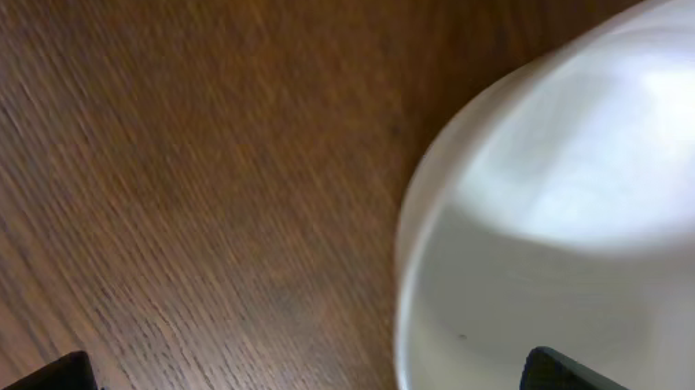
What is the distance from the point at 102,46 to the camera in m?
0.106

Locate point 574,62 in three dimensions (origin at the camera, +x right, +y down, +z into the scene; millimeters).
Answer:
(56, -33, 116)

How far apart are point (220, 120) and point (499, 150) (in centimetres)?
7.4

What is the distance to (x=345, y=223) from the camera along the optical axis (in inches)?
4.97

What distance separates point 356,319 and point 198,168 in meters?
0.064

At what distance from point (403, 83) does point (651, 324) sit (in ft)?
0.361

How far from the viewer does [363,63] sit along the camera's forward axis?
116mm

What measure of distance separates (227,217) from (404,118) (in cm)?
5.5

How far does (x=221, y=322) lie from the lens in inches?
5.06

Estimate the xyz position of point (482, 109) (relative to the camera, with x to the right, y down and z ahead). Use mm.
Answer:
(34, -22, 118)

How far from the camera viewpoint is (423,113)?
0.398ft

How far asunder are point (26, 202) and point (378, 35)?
102mm

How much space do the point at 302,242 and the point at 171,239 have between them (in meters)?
0.037

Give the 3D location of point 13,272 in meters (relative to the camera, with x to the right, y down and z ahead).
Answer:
(-0.093, 0.022, 0.116)

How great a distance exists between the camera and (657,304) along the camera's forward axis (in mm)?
143

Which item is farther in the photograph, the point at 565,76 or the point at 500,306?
the point at 500,306

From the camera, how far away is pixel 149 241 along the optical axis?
0.119 meters

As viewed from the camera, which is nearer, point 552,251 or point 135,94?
point 135,94

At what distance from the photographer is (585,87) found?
118mm

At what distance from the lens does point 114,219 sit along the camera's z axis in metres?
0.117
